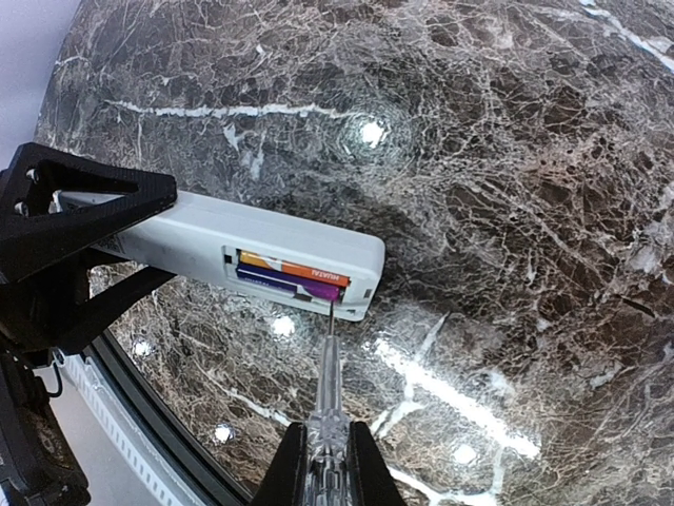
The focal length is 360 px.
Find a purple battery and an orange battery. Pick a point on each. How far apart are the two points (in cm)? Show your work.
Purple battery: pixel (258, 274), depth: about 14.4 cm
Orange battery: pixel (246, 257), depth: about 13.8 cm
Offset across the image: about 0.8 cm
Depth offset = 14.4 - 13.8 = 0.6 cm
Distance = sqrt(offset across the image^2 + depth offset^2) = sqrt(0.8^2 + 0.6^2) = 1.0 cm
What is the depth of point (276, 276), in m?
0.143
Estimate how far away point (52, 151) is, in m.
0.120
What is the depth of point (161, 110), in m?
0.236
